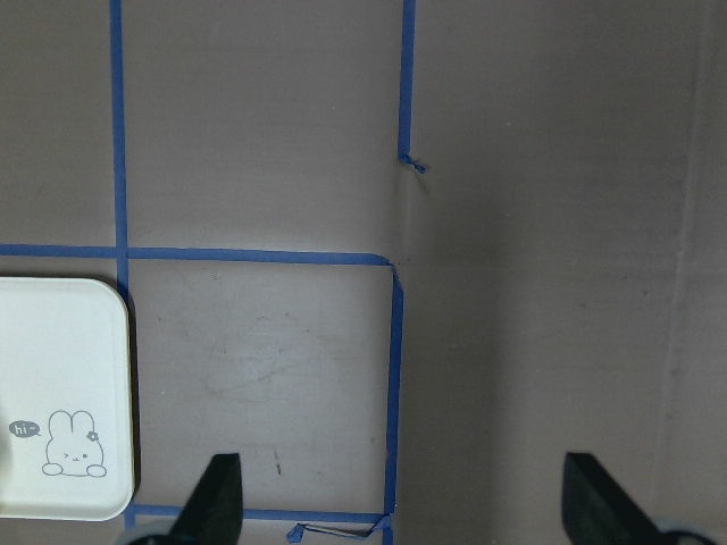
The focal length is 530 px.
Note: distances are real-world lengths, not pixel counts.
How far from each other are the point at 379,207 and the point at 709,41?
0.984 feet

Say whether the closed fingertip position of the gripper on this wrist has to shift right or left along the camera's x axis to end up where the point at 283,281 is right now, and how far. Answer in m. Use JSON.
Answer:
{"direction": "left", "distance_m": 0.084}

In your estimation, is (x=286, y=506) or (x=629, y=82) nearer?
(x=629, y=82)

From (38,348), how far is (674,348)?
0.561 meters

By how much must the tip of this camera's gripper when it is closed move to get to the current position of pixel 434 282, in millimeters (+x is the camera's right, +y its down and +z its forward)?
(47, -51, 295)

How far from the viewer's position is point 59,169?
17.66 inches

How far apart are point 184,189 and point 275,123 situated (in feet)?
0.314

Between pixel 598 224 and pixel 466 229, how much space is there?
111 mm

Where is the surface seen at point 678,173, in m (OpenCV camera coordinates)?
(0.262, -0.085, 0.441)

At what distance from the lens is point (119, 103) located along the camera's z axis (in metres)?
0.441

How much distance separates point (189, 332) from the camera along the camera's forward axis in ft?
1.526

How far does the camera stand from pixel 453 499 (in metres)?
0.482

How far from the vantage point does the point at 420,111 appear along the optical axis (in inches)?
17.23

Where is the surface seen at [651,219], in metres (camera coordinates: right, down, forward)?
(0.241, -0.047, 0.446)

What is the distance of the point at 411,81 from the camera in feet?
1.426

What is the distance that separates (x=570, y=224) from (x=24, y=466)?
21.10 inches

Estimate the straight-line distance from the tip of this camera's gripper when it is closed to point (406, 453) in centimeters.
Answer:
33.4

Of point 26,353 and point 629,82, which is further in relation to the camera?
point 26,353

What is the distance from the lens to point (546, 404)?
1.536 ft

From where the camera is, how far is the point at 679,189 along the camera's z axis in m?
0.442

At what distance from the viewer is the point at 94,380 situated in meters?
0.470

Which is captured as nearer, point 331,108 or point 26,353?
point 331,108

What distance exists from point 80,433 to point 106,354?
0.260 ft

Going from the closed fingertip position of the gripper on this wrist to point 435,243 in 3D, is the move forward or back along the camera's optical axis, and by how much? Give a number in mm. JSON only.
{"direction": "forward", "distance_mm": 291}

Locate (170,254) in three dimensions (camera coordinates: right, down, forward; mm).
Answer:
(-169, -17, 456)
